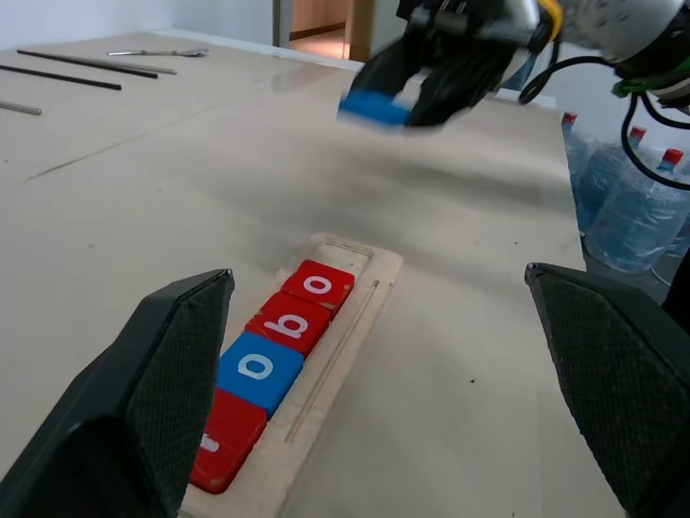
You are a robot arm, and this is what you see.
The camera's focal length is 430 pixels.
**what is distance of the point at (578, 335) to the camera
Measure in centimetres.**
8.0

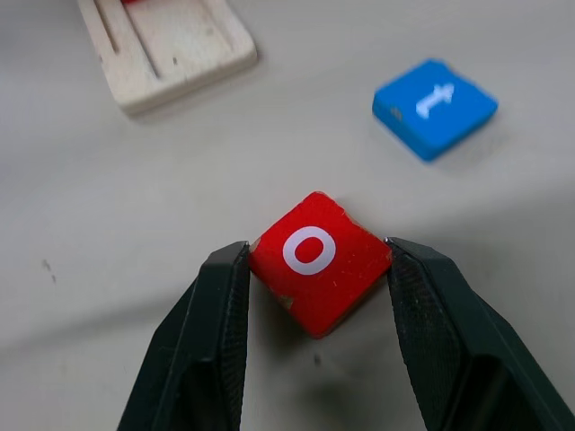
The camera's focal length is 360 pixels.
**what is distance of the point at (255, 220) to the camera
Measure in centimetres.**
12.0

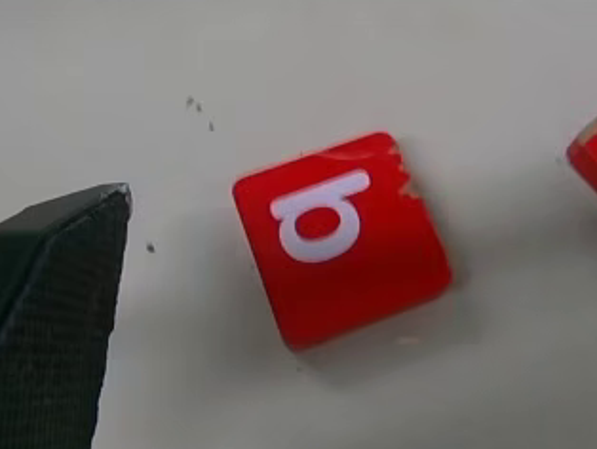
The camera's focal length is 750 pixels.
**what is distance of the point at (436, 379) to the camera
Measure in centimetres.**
12.8

